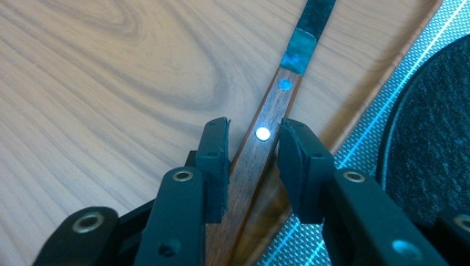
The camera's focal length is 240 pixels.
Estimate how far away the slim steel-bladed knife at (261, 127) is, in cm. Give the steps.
Physical size ≈ 1.2 cm
Endpoints: (251, 124), (277, 134)
Size in pixels = √((277 − 251)² + (134 − 124)²) = 28 px
Distance = focal length × physical size / size in pixels = 240 × 1.2 / 28 = 10.3 cm
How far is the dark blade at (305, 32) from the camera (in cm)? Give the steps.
Physical size ≈ 1.3 cm
Endpoints: (296, 28), (318, 38)
Size in pixels = √((318 − 296)² + (38 − 28)²) = 24 px
Distance = focal length × physical size / size in pixels = 240 × 1.3 / 24 = 13.0 cm
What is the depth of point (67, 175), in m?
0.107
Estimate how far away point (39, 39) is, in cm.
13.0
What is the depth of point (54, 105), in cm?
11.8
